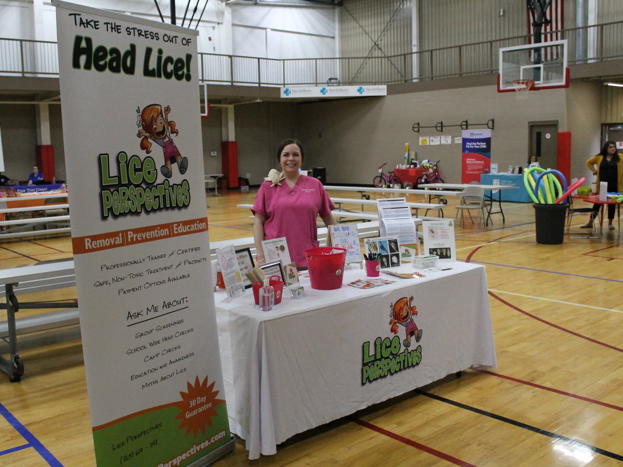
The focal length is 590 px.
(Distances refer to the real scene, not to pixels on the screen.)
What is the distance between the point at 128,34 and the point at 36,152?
1755cm

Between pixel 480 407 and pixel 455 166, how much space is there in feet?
51.2

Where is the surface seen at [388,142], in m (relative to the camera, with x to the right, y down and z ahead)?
(2.64, -3.11, 20.34)

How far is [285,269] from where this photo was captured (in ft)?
10.5

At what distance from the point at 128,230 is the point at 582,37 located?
16855 mm

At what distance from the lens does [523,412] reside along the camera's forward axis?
331 cm

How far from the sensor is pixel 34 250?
31.2ft

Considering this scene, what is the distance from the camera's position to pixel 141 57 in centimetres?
248

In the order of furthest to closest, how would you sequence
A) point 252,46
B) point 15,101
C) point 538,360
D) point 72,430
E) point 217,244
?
point 252,46, point 15,101, point 217,244, point 538,360, point 72,430

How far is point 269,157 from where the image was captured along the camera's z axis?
79.0 ft

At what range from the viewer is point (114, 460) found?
7.84ft

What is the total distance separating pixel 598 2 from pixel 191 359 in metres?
17.2

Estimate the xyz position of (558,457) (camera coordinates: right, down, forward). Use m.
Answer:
(1.16, 1.06, 2.81)

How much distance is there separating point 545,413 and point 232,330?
5.88 ft

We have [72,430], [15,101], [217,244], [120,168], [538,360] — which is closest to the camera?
[120,168]

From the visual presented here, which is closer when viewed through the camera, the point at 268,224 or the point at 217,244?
the point at 268,224

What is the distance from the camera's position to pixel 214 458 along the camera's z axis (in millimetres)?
2828

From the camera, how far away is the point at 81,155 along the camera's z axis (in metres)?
2.24

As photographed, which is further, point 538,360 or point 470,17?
point 470,17

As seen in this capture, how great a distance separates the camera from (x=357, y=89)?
19.6 metres

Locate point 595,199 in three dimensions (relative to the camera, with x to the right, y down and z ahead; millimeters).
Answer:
(4212, -503, 8846)

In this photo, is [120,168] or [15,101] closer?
[120,168]

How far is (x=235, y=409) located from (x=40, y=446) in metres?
1.04
